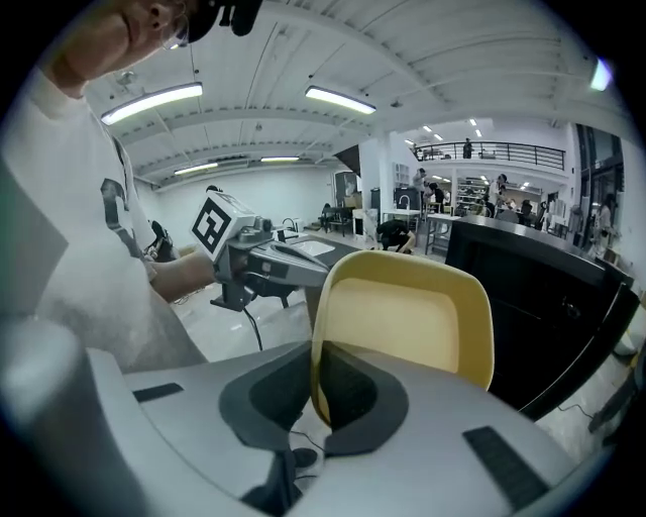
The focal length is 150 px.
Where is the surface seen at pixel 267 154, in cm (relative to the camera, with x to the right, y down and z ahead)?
(-147.5, -300.2, 358.0)

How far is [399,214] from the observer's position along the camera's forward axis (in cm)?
298.2

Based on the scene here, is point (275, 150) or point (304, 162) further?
point (304, 162)

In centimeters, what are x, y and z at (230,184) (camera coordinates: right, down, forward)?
(-255.8, -223.2, 365.5)

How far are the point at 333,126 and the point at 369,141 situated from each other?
3.700ft

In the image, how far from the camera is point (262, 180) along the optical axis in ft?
13.023

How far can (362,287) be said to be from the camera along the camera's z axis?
13.9cm

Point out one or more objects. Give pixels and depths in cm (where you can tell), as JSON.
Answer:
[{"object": "fridge", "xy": [535, 302]}, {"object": "container", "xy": [404, 313], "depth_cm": 13.9}]

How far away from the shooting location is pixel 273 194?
13.771 ft

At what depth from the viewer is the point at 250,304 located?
1765 millimetres

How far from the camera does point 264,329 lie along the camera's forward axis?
1.397 m

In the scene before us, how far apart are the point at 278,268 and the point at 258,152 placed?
4541 mm

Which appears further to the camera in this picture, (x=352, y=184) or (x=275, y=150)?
(x=352, y=184)

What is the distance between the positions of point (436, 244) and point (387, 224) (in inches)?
44.97

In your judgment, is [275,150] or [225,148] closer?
[225,148]

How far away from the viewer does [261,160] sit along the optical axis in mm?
3707

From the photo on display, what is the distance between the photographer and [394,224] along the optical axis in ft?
8.568

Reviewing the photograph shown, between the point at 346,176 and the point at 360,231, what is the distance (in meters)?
1.874
